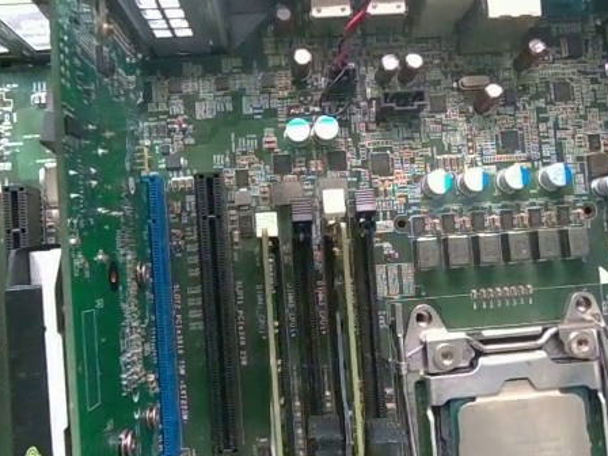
How much depth separates point (106, 449) from point (542, 61)? Tell me briefly.
Answer:
by 0.069 m
From point (236, 37), how far is point (542, 61)? Tell me briefly.
Answer:
roughly 0.108 m
ok so point (129, 215) and point (595, 37), which one is further away from the camera in this shot
Tell me briefly.
Answer:
Looks like point (595, 37).
Compute the norm of the vector from point (551, 409) to point (106, 449). Answer in a sentence.
Answer:
The distance is about 0.136 m.
How far into the scene is point (551, 409), counting from the camera? Answer in a sentence.
Answer:
It's 0.173 m away.
Work out how far point (405, 109) is from the camera's viewpoint. Tell me briefly.
Answer:
Somewhere near 0.175 m.
What's the range from the camera to point (236, 37)? Tell me briefly.
Answer:
0.186 m from the camera.
